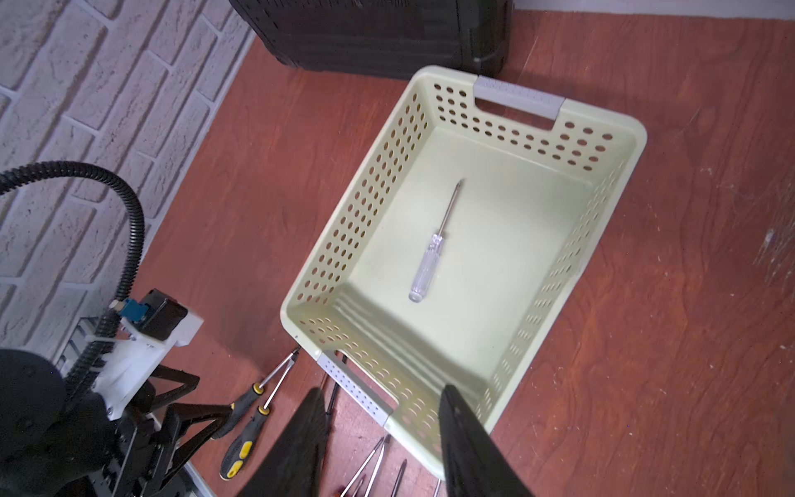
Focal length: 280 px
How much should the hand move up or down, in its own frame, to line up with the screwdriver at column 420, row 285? 9.3cm down
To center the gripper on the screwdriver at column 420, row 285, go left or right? right
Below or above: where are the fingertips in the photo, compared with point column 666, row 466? above
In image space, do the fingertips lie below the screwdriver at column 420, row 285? yes
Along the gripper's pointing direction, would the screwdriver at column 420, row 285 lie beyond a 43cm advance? no
